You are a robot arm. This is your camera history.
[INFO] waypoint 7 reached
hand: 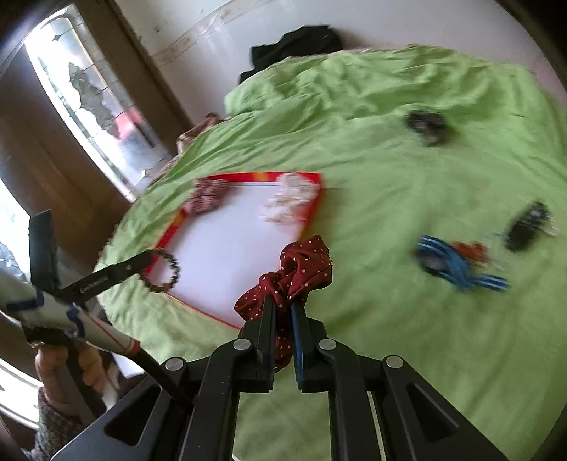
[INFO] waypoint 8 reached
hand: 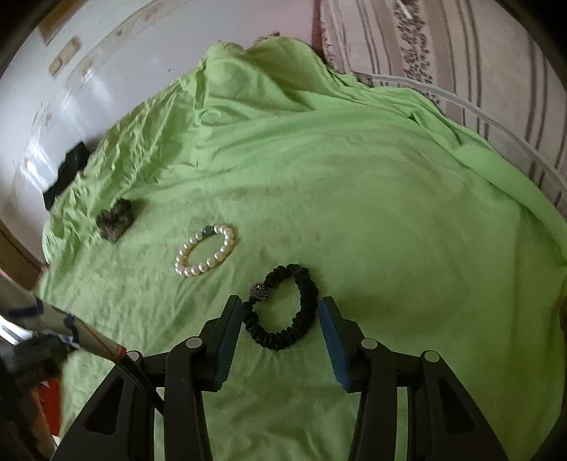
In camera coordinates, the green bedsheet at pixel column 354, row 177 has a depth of 0.174 m.
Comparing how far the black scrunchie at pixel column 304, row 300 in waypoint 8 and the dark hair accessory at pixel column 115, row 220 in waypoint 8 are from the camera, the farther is the dark hair accessory.
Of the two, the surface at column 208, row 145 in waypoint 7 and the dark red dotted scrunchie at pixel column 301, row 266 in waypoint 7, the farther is the surface at column 208, row 145 in waypoint 7.
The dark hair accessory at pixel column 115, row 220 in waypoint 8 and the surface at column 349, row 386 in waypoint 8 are 0.462 m apart.
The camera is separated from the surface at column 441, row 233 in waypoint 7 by 0.226 m.
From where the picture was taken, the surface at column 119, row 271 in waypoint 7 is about 0.167 m away.
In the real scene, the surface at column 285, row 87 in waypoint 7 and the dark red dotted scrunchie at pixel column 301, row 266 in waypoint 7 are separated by 0.644 m, point to point.
